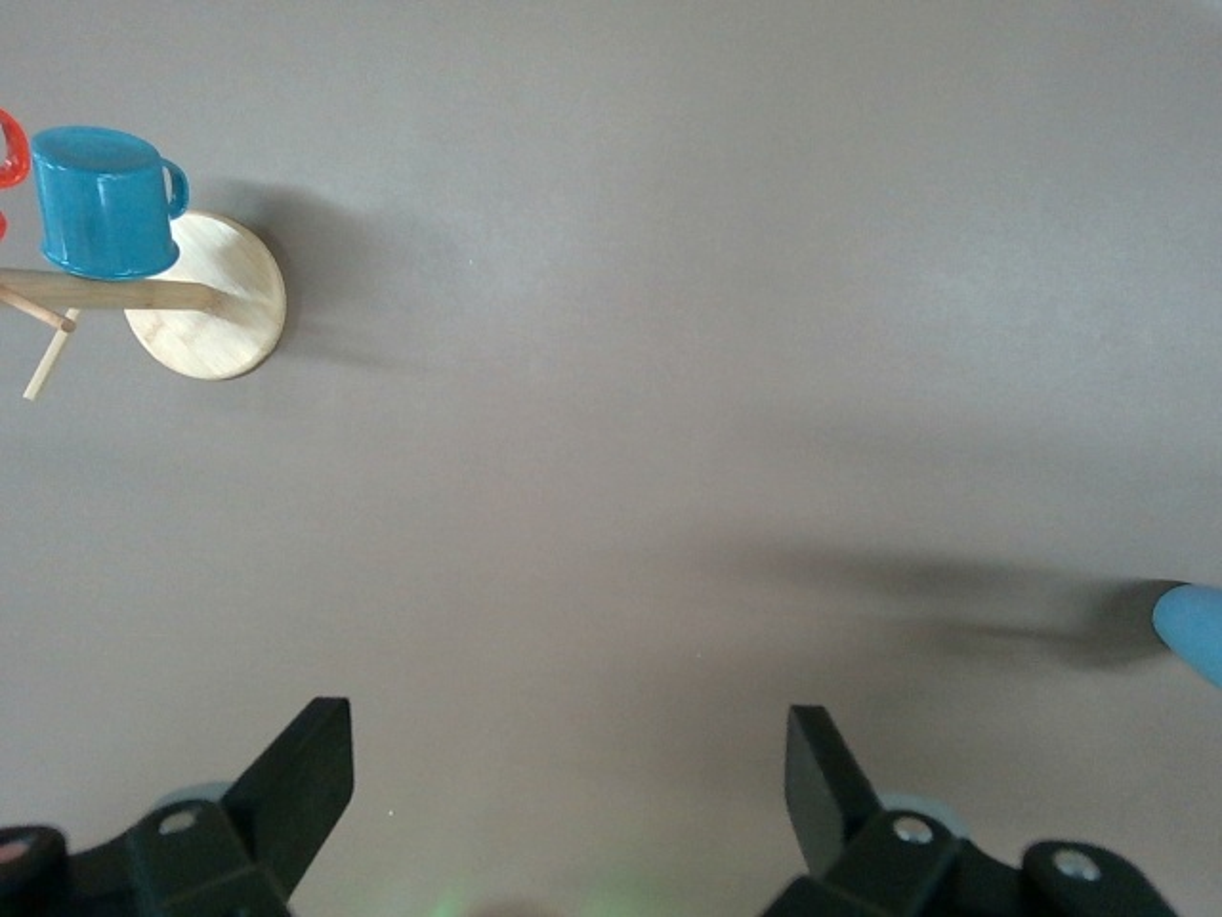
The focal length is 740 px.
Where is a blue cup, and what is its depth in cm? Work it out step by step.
Location: (107, 209)
Opposite edges: (109, 130), (109, 279)
Size in the image = 279 - 130 = 149 px
True size: about 8.9 cm
Depth = focal length * true size / size in the image = 740 * 8.9 / 149 = 44.2 cm
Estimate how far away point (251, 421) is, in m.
0.613
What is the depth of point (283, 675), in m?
0.657
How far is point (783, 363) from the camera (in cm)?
58.8
